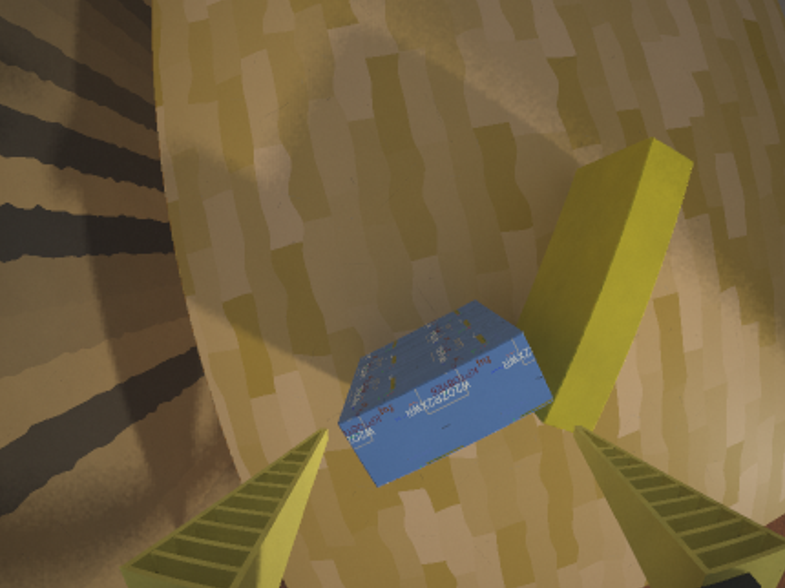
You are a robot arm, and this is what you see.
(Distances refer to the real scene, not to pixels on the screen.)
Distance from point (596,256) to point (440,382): 12 cm
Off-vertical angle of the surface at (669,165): 90°
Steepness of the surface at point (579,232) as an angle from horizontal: 90°
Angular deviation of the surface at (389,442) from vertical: 90°
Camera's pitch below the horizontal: 84°
